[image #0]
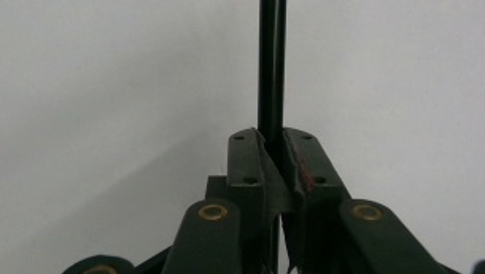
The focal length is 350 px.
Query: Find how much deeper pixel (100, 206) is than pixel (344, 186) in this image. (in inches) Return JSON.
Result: {"estimate_in": 2.1}
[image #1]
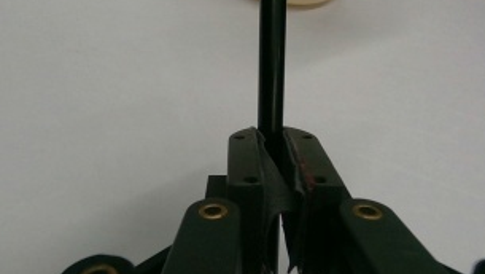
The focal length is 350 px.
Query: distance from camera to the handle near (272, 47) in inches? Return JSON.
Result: {"estimate_in": 3.7}
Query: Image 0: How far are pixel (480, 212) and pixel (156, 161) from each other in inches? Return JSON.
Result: {"estimate_in": 5.5}
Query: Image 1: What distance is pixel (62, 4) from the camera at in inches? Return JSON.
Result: {"estimate_in": 7.9}
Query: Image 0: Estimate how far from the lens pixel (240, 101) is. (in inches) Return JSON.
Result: {"estimate_in": 5.8}
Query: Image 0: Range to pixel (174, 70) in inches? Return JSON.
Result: {"estimate_in": 5.8}
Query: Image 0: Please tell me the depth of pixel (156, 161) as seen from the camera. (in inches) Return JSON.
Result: {"estimate_in": 5.5}
